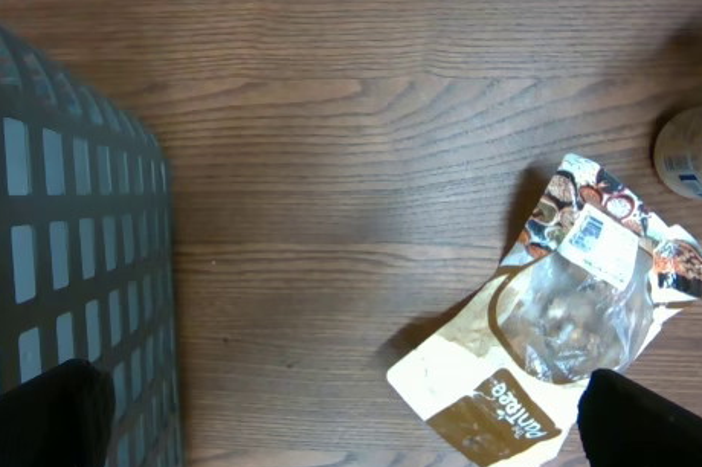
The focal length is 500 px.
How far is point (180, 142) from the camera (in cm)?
37.8
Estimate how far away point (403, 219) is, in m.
0.373
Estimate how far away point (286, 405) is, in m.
0.385
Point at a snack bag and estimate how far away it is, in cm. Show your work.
Pixel: (602, 273)
Endpoints: (457, 449), (652, 213)
Size in pixels = √((652 - 457)² + (449 - 213)²) = 306 px
Real size ≈ 21.0 cm
Distance from the camera = focal length × real size / size in pixels = 500 × 21.0 / 306 = 34.3 cm
